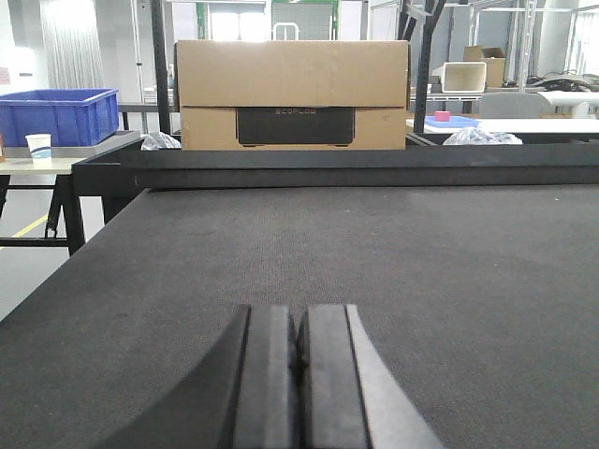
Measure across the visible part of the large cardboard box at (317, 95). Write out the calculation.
True span ≈ 50.5 cm
Edges: (179, 95), (406, 95)
Span in the image = 406 - 179 = 227 px
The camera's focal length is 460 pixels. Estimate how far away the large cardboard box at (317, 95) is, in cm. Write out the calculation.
Distance from the camera = focal length · true span / span in the image = 460 · 50.5 / 227 = 102.3 cm
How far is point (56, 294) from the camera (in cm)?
51.1
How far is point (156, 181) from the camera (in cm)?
85.9
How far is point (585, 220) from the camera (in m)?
0.76
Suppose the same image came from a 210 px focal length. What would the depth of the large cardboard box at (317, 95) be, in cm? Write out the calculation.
Distance from the camera = focal length · true span / span in the image = 210 · 50.5 / 227 = 46.7 cm
